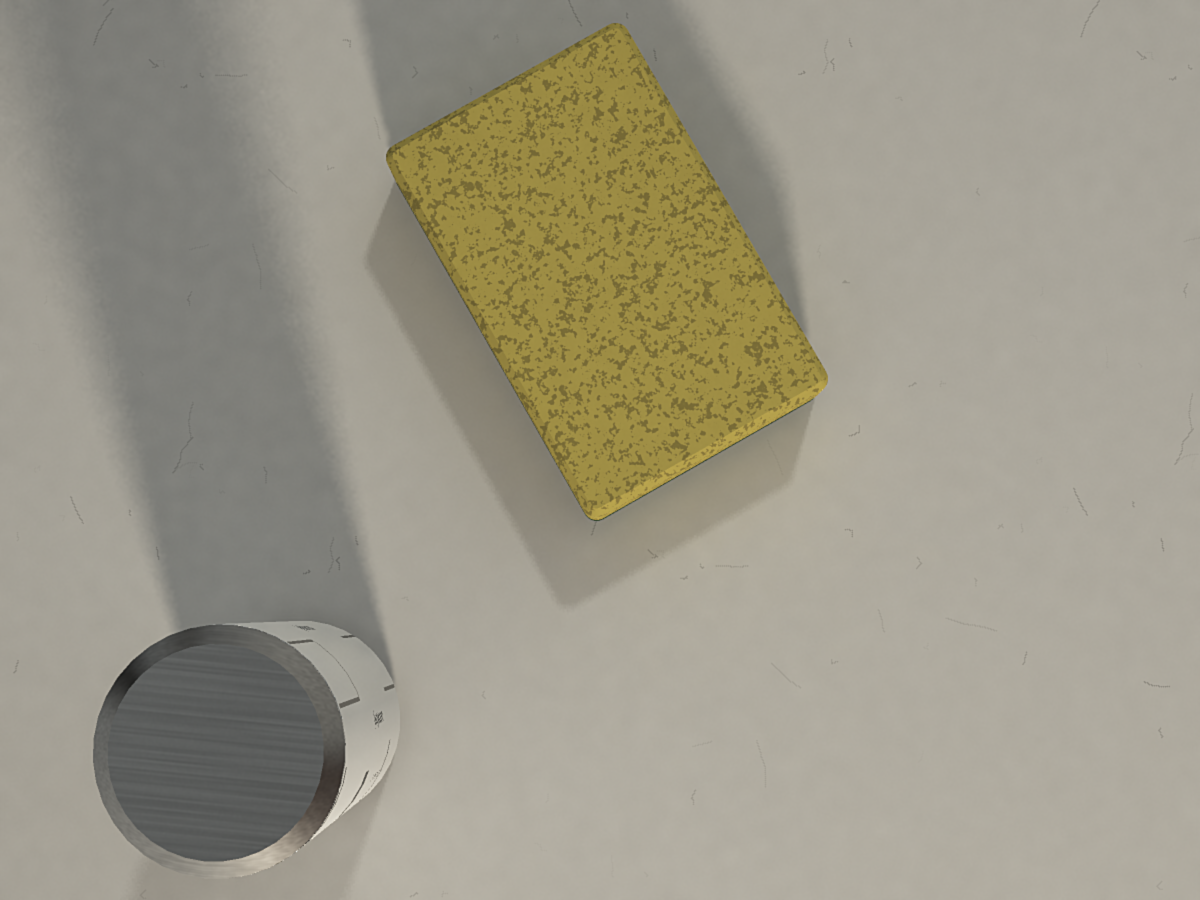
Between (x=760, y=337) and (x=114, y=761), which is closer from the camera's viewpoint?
(x=114, y=761)

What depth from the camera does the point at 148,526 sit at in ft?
1.92

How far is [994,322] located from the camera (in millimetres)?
591

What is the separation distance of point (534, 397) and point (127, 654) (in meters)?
0.13

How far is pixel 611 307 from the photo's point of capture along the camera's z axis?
1.837ft

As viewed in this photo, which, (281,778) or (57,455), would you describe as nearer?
(281,778)

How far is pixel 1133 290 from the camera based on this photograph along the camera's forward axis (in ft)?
1.94

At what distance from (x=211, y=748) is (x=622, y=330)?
16.8cm

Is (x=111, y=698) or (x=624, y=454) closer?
(x=111, y=698)

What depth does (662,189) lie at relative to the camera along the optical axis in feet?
1.84

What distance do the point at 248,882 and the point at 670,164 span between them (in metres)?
0.22

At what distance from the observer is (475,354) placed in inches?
23.22

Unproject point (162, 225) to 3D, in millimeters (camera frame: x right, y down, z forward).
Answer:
(-120, -62, 592)

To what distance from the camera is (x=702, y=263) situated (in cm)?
56.1

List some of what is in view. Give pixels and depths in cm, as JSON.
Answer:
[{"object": "can", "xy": [242, 742], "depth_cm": 44.9}]

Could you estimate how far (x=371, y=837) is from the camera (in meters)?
0.58

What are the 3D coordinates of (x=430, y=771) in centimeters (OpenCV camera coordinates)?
(-4.6, 8.7, 58.2)

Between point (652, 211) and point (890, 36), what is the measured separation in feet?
0.30
